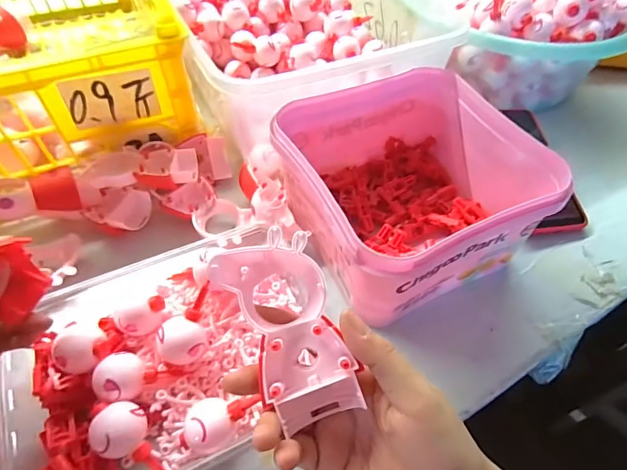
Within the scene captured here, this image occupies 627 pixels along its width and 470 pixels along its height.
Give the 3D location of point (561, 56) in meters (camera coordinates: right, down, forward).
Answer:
(0.281, -0.201, 0.465)

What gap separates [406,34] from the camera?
0.505 m

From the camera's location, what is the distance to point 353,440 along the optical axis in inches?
8.78

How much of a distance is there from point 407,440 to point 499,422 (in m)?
0.944

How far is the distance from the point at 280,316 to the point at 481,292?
22.2 centimetres

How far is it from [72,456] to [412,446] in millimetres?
228

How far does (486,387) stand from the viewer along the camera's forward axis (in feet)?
1.037

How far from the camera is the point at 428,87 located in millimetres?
413

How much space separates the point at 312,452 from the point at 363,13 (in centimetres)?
55.7

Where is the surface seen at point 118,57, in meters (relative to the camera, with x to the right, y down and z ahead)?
(-0.170, -0.155, 0.380)

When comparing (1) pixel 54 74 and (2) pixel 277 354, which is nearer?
(2) pixel 277 354

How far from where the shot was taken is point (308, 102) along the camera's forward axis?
37.9 cm

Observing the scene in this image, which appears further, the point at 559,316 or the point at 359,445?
the point at 559,316

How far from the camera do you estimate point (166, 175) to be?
40.0cm

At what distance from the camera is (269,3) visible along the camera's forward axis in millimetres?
558

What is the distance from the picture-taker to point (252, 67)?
55.5cm

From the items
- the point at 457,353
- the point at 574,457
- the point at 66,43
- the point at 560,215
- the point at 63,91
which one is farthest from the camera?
the point at 574,457

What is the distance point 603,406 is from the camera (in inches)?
32.07

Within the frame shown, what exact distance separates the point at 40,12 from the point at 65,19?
0.137ft

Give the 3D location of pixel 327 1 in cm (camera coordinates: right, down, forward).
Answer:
(2.1, -32.1, 58.7)

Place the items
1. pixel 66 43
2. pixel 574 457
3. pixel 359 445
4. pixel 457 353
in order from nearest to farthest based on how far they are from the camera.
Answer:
pixel 359 445 → pixel 457 353 → pixel 66 43 → pixel 574 457

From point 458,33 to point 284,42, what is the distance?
0.762 ft

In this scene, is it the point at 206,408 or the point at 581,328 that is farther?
the point at 581,328
